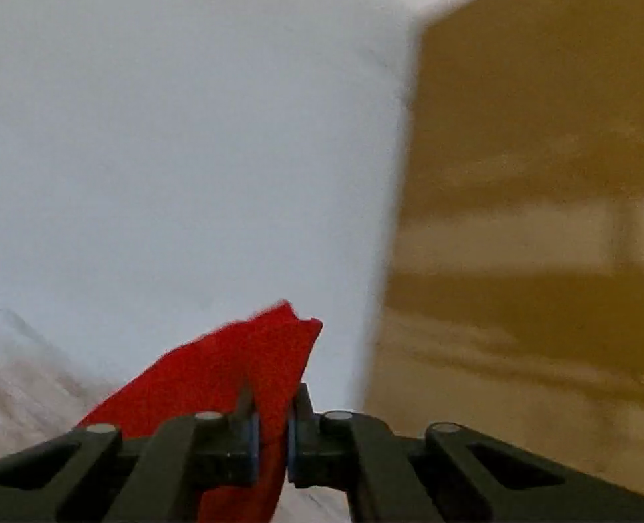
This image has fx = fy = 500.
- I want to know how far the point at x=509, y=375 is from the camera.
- 116 centimetres
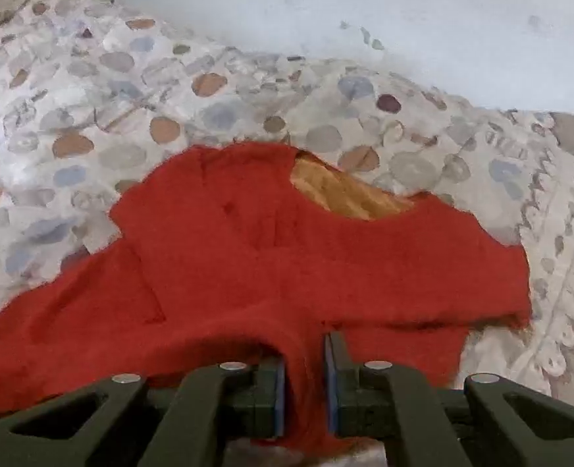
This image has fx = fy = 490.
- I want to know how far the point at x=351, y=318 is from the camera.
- 42 centimetres
